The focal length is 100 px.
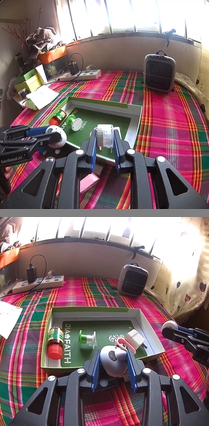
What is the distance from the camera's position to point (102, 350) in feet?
0.371

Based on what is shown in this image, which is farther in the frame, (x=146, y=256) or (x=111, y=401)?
(x=146, y=256)

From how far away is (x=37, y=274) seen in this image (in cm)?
43.5

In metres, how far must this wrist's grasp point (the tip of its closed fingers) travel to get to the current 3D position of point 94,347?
0.078

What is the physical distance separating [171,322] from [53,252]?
0.600 metres

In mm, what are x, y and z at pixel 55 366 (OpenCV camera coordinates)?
(-90, 79, 151)

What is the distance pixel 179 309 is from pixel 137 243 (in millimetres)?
474

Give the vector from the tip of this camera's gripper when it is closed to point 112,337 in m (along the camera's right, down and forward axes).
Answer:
(0.007, -0.005, 0.100)

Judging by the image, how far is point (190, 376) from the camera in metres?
0.165

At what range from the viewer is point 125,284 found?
0.376 metres

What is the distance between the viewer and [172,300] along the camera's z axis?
19.35 inches

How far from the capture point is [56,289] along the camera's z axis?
34.2cm

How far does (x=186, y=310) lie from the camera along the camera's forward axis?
1.528 ft

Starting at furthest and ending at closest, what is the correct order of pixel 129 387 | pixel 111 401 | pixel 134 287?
1. pixel 134 287
2. pixel 129 387
3. pixel 111 401

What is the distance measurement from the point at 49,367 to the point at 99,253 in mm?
546

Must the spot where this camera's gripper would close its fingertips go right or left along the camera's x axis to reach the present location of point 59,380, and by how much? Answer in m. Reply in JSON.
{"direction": "left", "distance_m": 0.050}

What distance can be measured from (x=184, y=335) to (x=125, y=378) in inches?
4.83

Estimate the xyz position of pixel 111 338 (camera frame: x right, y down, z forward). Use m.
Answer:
(0.015, 0.040, 0.225)

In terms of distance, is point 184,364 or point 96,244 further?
point 96,244

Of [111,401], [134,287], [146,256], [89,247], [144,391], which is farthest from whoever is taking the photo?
[146,256]

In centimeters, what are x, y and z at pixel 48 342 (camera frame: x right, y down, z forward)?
(-10.2, 3.5, 15.5)

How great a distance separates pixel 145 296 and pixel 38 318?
18.58 inches

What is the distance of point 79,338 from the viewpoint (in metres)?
0.180

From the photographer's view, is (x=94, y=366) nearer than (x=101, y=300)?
Yes

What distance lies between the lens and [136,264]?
0.378 meters

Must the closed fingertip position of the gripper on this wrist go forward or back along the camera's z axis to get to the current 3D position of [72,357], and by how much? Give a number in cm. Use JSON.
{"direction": "forward", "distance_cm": 4.4}

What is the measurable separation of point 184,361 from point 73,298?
411 millimetres
